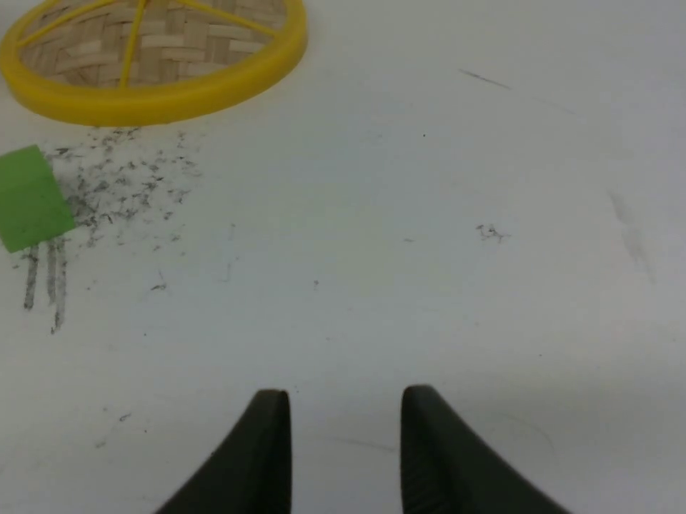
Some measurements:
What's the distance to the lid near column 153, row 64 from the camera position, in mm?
Roughly 409 mm

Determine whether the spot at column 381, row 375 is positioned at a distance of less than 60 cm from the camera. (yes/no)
Yes

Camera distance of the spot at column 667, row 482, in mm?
Roughly 221 mm

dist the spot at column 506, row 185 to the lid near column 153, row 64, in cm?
Roughly 23.2 cm

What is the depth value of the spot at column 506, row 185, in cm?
Roughly 34.0 cm

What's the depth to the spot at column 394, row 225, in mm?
Roughly 323 mm

